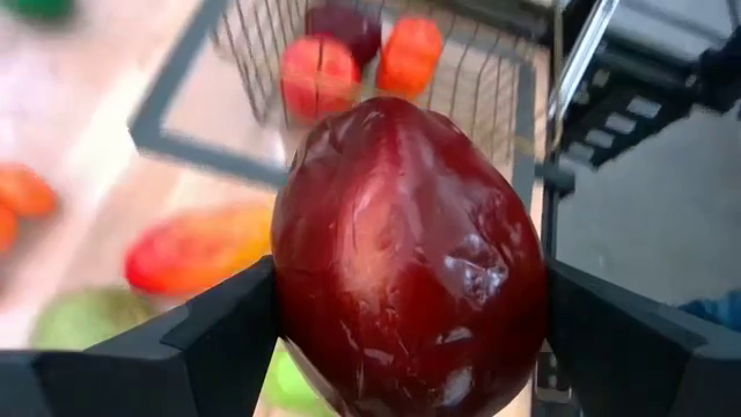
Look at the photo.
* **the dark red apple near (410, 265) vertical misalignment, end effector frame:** 19 mm up
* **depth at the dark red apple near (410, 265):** 75 mm
